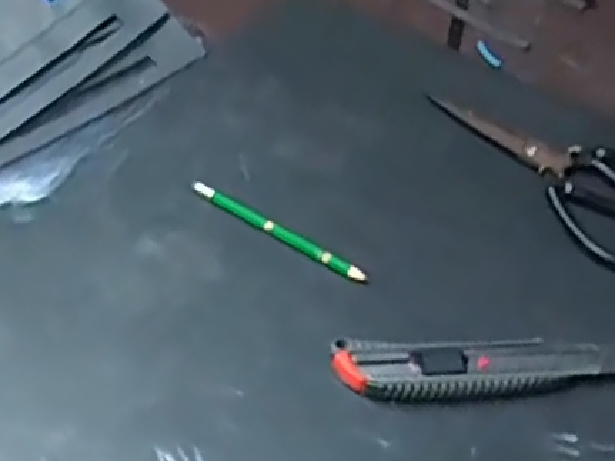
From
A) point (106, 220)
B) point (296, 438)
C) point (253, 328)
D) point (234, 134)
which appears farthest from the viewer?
point (234, 134)

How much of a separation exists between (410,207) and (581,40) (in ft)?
0.907

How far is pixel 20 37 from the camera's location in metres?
0.658

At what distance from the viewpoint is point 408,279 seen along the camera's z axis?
54.8 cm

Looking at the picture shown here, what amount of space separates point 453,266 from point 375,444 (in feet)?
0.446

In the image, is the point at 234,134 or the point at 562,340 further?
the point at 234,134

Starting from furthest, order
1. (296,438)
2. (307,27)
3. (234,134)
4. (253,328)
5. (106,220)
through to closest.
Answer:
1. (307,27)
2. (234,134)
3. (106,220)
4. (253,328)
5. (296,438)

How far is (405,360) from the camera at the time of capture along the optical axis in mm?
492

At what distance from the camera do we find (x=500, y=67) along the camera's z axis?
0.723m

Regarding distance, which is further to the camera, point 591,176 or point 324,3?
point 324,3

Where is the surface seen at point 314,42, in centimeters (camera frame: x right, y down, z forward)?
(0.6, -15.3, 70.8)

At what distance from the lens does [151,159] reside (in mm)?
612

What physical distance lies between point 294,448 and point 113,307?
14.8cm

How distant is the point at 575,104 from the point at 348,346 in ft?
1.004

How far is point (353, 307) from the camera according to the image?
535 mm

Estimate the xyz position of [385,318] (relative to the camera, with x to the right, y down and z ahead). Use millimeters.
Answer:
(47, 53, 526)

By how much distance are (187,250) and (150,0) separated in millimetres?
246

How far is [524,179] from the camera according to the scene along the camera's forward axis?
61.2cm

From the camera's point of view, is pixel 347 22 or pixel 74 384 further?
pixel 347 22

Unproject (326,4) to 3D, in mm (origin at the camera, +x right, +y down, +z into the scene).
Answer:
(16, -194, 751)

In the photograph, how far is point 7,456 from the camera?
1.518 ft

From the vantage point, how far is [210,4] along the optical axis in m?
0.755

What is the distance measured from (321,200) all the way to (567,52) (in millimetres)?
284
